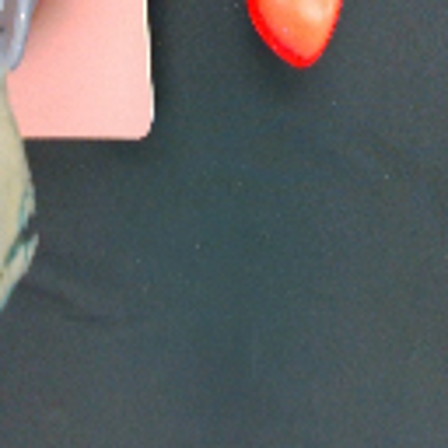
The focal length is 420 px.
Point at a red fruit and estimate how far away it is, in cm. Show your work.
Location: (295, 26)
Edges: (260, 35), (330, 35)
Size in pixels = 330 − 260 = 70 px
True size ≈ 4.0 cm
Depth = focal length × true size ÷ size in pixels = 420 × 4.0 ÷ 70 = 24.0 cm
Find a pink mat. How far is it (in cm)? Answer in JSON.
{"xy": [78, 71], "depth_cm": 26.5}
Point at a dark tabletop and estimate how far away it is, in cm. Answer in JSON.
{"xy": [264, 281], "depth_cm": 34.5}
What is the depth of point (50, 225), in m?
0.329
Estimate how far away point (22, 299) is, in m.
0.348
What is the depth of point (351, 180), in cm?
32.1
